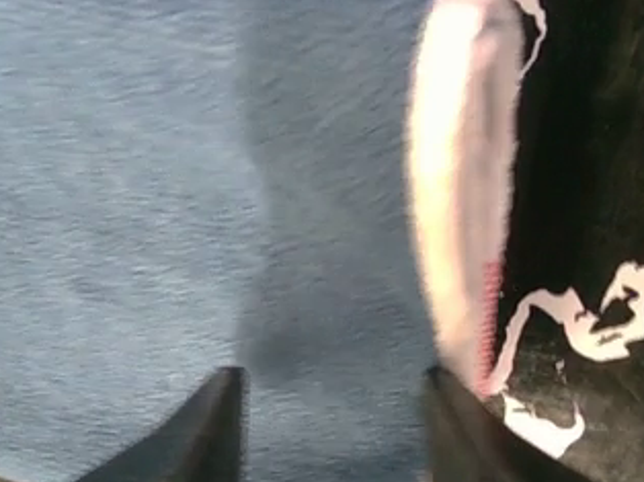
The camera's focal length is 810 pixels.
How far is point (489, 314) to point (429, 214), in cm?
Answer: Roughly 2.3 centimetres in a straight line.
How much distance separates the camera from point (612, 228), in cm?
Answer: Approximately 13.2 centimetres.
Is point (132, 452) nearer to the point the photo was taken from than point (249, 232)? Write 1 for yes and 0 for no.
Answer: 1
